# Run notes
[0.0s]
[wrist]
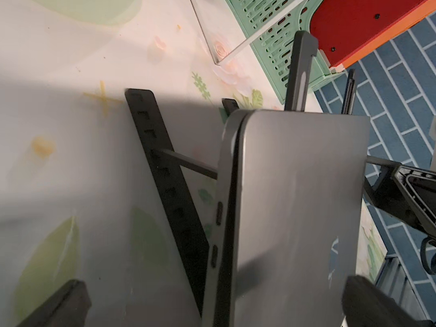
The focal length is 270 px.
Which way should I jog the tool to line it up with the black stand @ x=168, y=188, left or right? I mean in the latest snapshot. Left.
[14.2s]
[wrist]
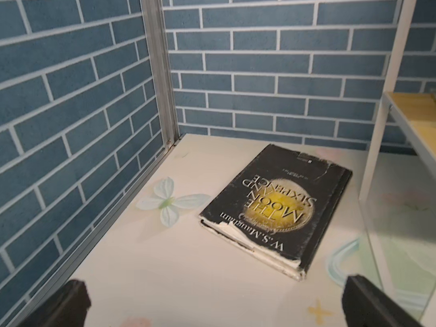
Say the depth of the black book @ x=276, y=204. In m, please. 0.388 m.
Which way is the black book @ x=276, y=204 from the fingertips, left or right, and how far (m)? Right by 0.088 m.
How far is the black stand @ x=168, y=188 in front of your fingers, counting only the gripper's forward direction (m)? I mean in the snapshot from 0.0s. 0.113 m.
